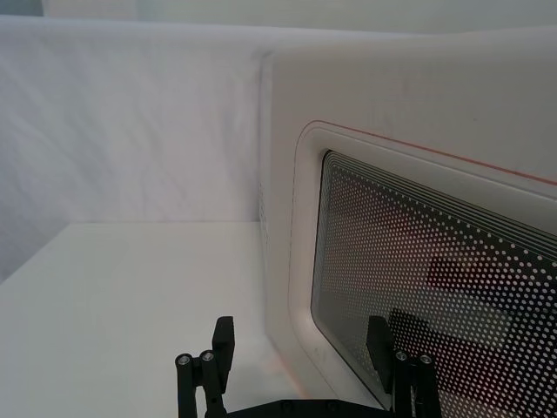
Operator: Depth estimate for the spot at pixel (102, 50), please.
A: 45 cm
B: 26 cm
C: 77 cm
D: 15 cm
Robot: A
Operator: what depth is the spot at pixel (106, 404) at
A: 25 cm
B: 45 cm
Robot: A
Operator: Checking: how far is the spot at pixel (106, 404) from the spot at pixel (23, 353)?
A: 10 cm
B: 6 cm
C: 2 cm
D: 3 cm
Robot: A
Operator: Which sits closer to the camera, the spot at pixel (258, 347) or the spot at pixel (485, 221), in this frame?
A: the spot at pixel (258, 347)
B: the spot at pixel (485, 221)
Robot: B
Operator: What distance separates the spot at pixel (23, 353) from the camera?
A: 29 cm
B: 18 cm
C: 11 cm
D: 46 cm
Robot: A
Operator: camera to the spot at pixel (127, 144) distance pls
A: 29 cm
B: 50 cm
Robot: B
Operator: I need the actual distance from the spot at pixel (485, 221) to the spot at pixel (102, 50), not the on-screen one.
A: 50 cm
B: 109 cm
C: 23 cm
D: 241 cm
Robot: A
